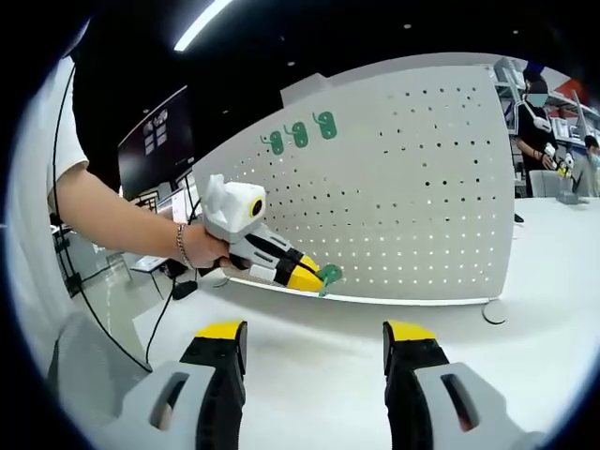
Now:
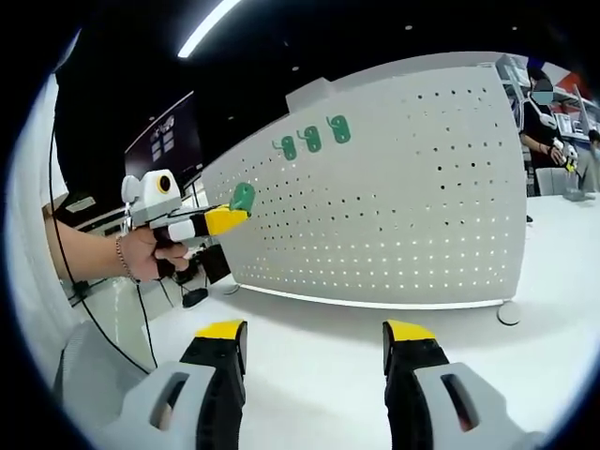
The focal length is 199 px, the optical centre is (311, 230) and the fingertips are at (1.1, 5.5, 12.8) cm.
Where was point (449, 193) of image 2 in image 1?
[434, 190]
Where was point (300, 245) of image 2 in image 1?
[286, 238]
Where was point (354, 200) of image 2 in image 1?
[339, 194]
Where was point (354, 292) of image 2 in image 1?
[340, 287]
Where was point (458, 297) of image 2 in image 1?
[443, 294]
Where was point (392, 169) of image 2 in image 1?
[377, 165]
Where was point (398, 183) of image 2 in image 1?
[383, 179]
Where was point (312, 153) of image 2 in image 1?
[299, 148]
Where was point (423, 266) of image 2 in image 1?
[407, 262]
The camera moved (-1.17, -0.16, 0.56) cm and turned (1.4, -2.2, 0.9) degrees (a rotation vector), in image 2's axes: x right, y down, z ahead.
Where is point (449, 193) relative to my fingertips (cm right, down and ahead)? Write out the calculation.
Match in image 1: (434, 190)
Lens distortion: too large to triangulate
Depth ≈ 22.0 cm
Right of the camera ≈ 18.9 cm
Down from the camera ≈ -5.0 cm
Offset = (right, down, depth) - fingertips = (18.9, -5.0, 22.0) - (1.1, 5.5, 12.8) = (17.8, -10.5, 9.2) cm
Between the fingers? no
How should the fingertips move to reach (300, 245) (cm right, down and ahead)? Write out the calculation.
Match in image 1: (286, 238)
Lens distortion: small
Without the rotation = (286, 238) rotated by (-1.4, 2.2, -0.9) degrees = (294, 243)
Shift in x = 294 - 300 = -6 px, too small to triangulate
Depth ≈ 39.0 cm
Right of the camera = (x - centre x) × depth / focal length = (300 - 311) × 39.0 / 199 = -2.2 cm
Down from the camera = (y - centre y) × depth / focal length = (245 - 230) × 39.0 / 199 = 2.9 cm
Offset = (right, down, depth) - fingertips = (-2.2, 2.9, 39.0) - (1.1, 5.5, 12.8) = (-3.3, -2.6, 26.2) cm
Between the fingers? no
